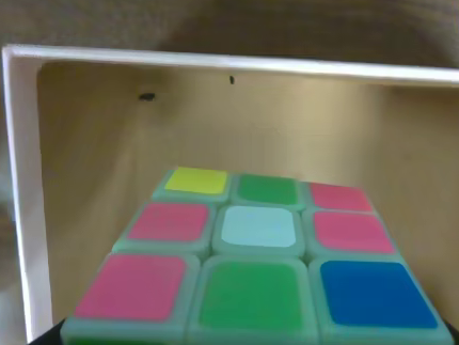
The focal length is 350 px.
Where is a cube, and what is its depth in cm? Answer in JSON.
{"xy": [252, 307], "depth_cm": 6.0}
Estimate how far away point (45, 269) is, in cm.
11.5
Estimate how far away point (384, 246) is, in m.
0.08
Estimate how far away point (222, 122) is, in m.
0.20
